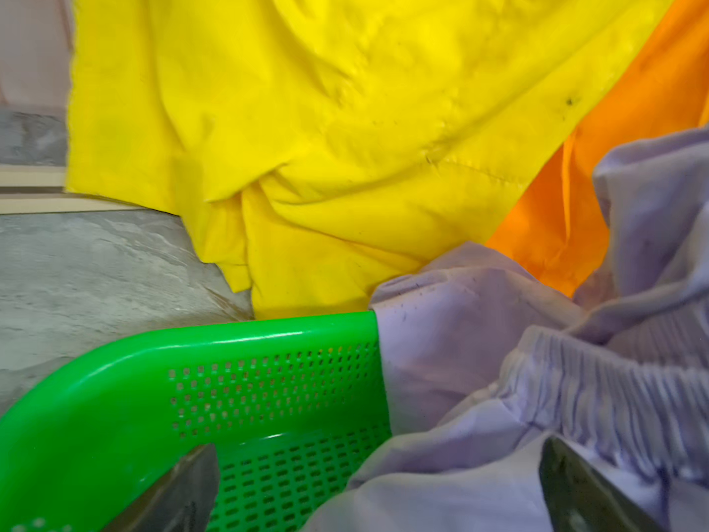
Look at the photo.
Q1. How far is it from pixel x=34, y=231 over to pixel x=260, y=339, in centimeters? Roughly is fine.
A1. 25 cm

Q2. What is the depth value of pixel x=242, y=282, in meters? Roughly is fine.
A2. 0.33 m

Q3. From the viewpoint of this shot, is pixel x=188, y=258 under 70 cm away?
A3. yes

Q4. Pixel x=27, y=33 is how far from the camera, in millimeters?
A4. 387 mm

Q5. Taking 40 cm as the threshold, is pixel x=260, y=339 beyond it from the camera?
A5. no

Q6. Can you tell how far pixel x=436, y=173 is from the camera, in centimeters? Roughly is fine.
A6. 27 cm

